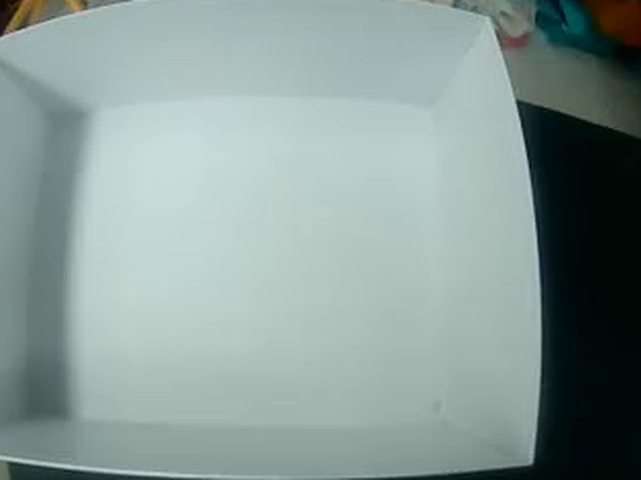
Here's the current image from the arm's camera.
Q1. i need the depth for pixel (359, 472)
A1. 19.7 cm.

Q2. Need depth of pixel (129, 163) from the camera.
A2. 35.8 cm.

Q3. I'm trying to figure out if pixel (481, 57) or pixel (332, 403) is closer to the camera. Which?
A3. Pixel (481, 57).

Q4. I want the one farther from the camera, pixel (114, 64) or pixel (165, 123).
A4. Pixel (165, 123).

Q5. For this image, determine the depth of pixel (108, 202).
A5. 34.7 cm.

